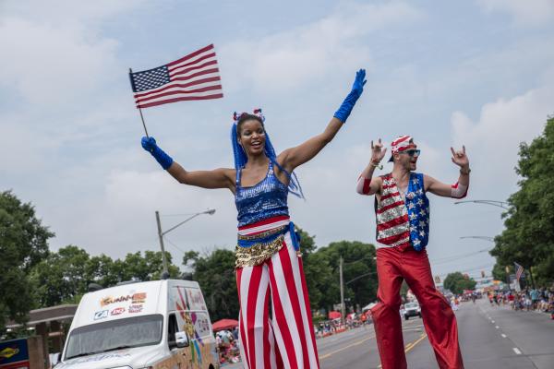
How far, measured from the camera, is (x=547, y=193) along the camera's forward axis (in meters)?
38.2

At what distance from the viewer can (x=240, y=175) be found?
5.05 metres

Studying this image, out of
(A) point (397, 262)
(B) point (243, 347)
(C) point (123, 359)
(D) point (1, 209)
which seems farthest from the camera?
(D) point (1, 209)

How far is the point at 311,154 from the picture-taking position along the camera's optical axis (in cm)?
497

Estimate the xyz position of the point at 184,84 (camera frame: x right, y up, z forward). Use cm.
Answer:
(-80, 87, 695)

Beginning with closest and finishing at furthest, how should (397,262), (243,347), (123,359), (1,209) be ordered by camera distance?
(243,347) → (397,262) → (123,359) → (1,209)

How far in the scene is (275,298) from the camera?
4.68 m

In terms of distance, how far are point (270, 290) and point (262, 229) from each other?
1.20 feet

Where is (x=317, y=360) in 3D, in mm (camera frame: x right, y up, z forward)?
(238, -1044, 4758)

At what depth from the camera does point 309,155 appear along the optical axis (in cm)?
498

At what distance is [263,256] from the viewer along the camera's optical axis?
15.4 feet

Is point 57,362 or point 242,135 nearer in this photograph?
point 242,135

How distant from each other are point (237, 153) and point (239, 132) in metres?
0.15

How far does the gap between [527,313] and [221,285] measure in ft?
107

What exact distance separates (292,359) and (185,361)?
7640 mm

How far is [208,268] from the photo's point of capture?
3039 inches

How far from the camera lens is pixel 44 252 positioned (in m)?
43.6

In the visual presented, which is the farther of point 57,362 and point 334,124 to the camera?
point 57,362

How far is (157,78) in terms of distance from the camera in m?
6.96

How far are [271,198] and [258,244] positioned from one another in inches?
11.4

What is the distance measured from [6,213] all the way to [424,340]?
73.7 feet

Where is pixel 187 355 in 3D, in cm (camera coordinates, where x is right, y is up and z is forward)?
(-136, -261, 1223)

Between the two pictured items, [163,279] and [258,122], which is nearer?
[258,122]
